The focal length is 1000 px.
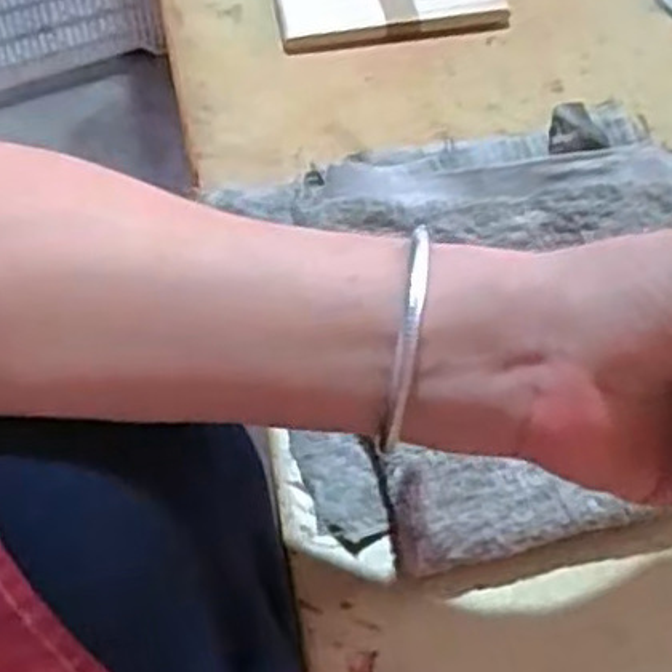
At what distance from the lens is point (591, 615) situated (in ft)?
1.270

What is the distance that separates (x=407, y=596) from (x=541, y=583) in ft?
0.175

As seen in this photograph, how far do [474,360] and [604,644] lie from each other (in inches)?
6.30

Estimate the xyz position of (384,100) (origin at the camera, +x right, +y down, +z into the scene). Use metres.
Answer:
(0.025, -0.120, 0.512)

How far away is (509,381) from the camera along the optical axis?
0.282 m

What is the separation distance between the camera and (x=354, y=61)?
21.15 inches

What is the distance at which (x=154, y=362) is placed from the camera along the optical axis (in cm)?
28.9

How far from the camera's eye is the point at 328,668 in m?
0.369

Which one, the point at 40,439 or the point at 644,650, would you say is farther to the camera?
the point at 644,650

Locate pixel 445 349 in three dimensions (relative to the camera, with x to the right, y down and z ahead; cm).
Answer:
(3.1, 0.4, 28.6)

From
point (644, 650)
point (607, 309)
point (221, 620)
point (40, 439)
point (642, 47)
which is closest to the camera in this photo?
point (607, 309)

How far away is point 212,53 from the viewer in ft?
1.756

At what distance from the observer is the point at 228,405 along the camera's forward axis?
30.1 cm

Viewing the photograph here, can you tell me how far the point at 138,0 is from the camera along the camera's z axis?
1.567 metres

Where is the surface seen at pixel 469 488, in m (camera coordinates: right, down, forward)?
(0.051, 0.058, 0.381)

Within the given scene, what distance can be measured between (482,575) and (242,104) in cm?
26.8

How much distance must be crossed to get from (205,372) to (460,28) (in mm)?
331

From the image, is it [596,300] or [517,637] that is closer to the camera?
[596,300]

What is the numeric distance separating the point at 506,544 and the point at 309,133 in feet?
0.762

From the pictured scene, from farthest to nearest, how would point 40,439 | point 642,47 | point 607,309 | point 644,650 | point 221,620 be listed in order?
1. point 642,47
2. point 644,650
3. point 221,620
4. point 40,439
5. point 607,309

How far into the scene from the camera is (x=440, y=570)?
1.240 feet

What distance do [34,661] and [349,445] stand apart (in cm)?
16.0

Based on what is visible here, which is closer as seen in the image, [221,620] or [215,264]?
[215,264]
